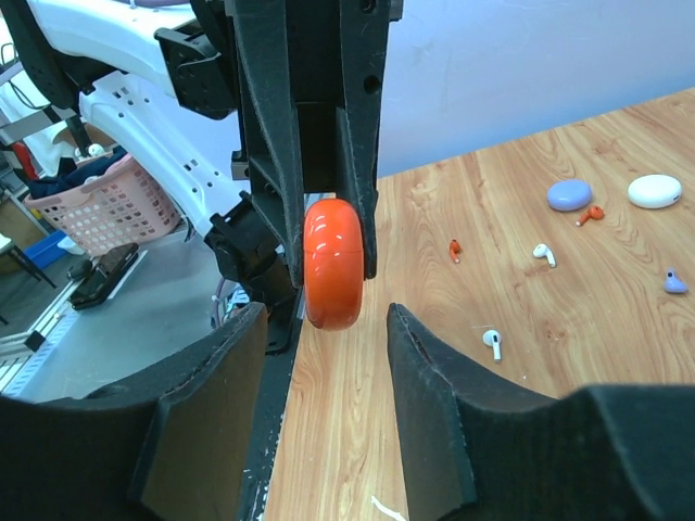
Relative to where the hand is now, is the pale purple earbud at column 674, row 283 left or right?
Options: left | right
right

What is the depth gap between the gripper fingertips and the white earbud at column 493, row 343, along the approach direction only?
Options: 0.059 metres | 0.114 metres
0.114 metres

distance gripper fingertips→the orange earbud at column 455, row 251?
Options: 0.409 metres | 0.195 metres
0.409 metres

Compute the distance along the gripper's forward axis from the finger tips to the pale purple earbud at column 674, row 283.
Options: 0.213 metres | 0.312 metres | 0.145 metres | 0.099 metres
0.145 metres

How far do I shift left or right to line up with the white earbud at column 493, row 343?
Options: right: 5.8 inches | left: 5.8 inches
right: 5.8 inches

